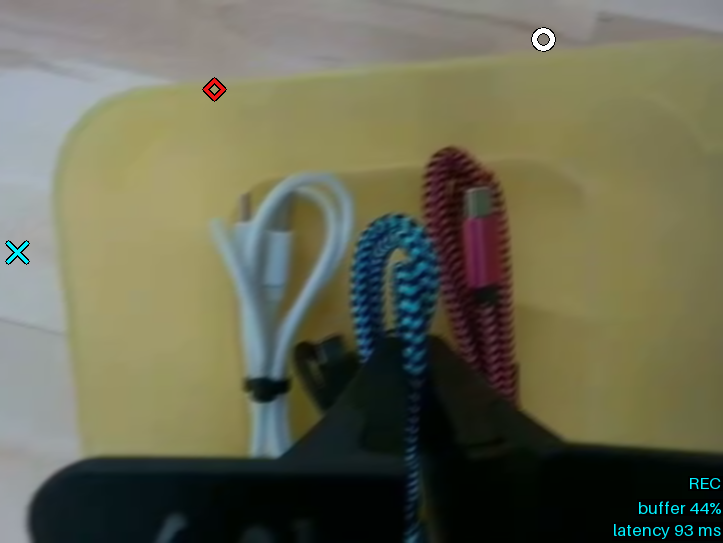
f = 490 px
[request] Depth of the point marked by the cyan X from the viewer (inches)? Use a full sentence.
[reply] From where the picture was taken, the point marked by the cyan X is about 6.2 inches away.
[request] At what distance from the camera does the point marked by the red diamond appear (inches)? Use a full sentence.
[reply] From where the picture was taken, the point marked by the red diamond is about 5.8 inches away.
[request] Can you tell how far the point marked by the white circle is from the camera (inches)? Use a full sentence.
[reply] The photo places the point marked by the white circle at a depth of 5.5 inches.
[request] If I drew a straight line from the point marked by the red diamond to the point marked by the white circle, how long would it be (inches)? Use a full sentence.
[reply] The point marked by the white circle lies at a distance from the point marked by the red diamond of about 3.9 inches.
